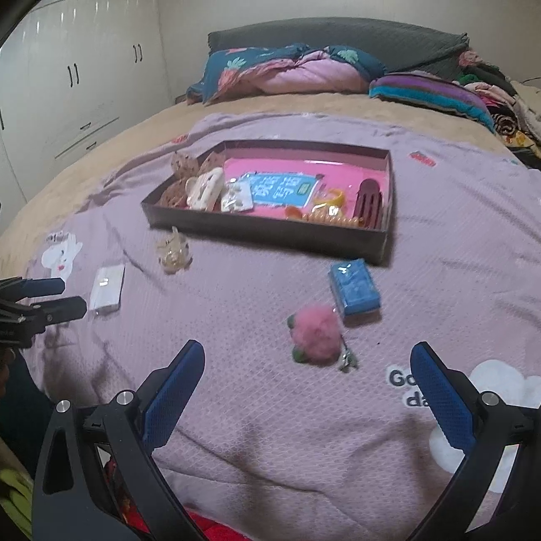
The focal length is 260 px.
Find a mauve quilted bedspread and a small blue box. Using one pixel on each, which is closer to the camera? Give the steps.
Mauve quilted bedspread: at (500, 273), depth: about 22.0 cm
Small blue box: at (356, 295), depth: about 19.0 cm
Comparison: 19.0 < 22.0
Answer: small blue box
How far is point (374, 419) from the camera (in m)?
0.144
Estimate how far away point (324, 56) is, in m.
1.005
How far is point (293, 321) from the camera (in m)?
0.186
